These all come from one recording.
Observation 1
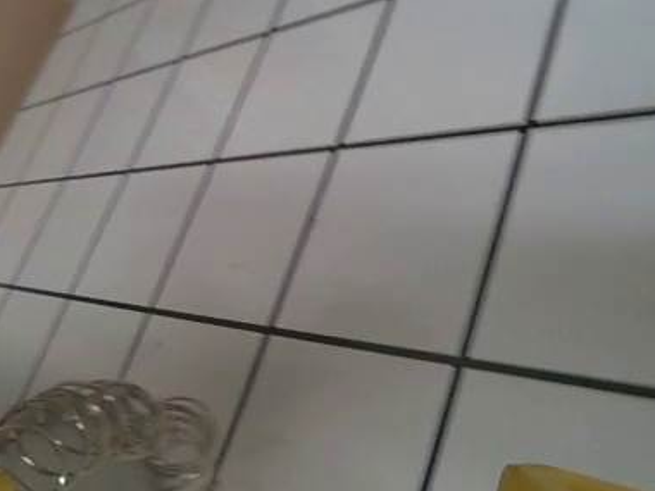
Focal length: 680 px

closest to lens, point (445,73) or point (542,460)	point (542,460)
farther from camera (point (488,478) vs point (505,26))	point (505,26)
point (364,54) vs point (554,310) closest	point (554,310)
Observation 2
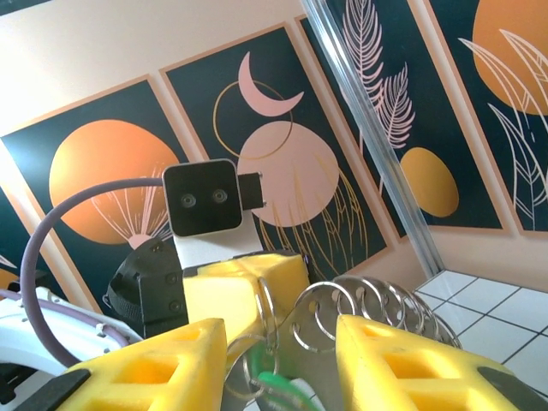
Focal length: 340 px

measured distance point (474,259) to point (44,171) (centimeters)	94.5
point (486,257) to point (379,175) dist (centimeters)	30.5
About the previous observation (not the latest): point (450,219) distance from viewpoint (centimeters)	28.5
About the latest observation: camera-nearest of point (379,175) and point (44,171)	point (44,171)
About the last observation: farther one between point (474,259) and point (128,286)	point (474,259)
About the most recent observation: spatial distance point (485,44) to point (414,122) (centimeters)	22.5
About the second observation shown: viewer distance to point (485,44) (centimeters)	52.2
